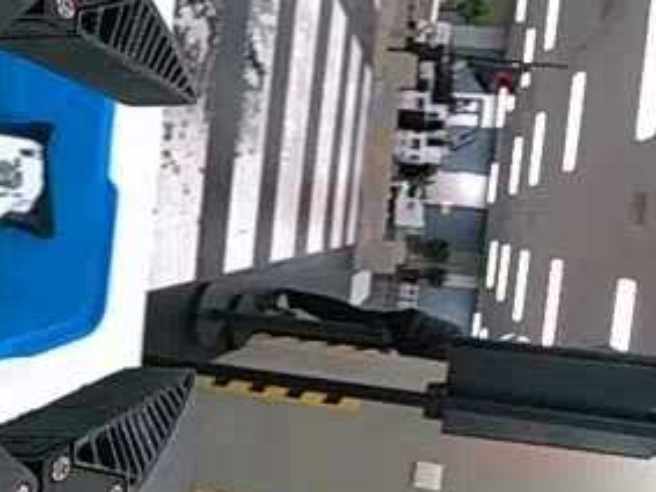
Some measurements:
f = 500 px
**The surface at (599, 73) is how far from the camera? Report lengths in m. Round it.**
5.4

**How far into the scene is the surface at (59, 293), counting from the camera? Report lengths in m. Round it.**
0.4

**Who's closer to the camera, the surface at (24, 219) or the surface at (316, 453)?**
surface at (24, 219)

**Given the surface at (283, 319) and the surface at (274, 300), return the one farther from the camera.**
surface at (274, 300)

**From this vantage point, how far off is the surface at (219, 47)? Report lengths in m. Round it.**
2.3

**distance from the surface at (274, 300) to the surface at (219, 47)? Report lengths in m. Round it.**
1.8

